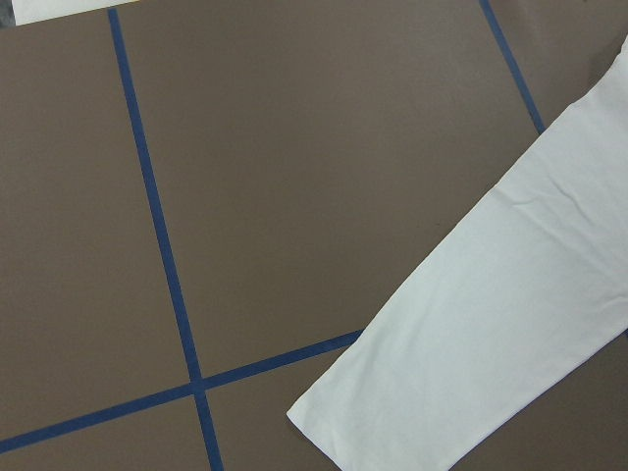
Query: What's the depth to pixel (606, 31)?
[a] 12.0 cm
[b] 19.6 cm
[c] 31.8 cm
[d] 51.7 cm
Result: [d]
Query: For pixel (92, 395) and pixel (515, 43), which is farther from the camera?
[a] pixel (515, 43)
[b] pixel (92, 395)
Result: [a]
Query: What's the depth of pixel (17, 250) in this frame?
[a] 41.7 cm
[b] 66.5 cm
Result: [a]
